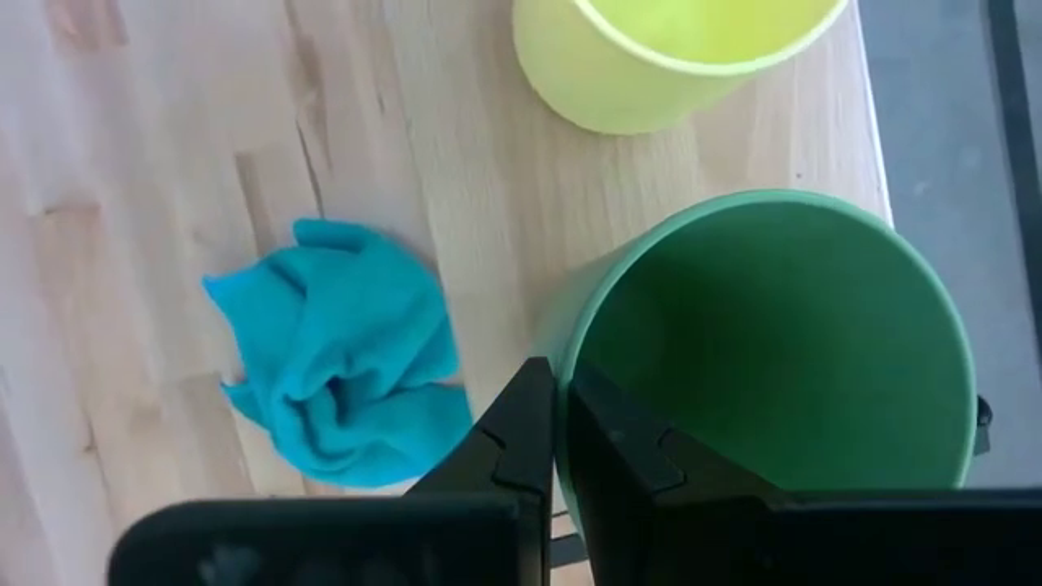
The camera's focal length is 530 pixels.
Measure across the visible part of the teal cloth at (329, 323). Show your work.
Real size: about 17.1 cm
Edges: (305, 221), (367, 485)
Size in the image = sqrt((367 - 305)^2 + (485 - 221)^2) = 271 px
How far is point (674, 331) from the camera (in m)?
0.19
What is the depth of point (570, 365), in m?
0.10
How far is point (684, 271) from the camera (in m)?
0.17
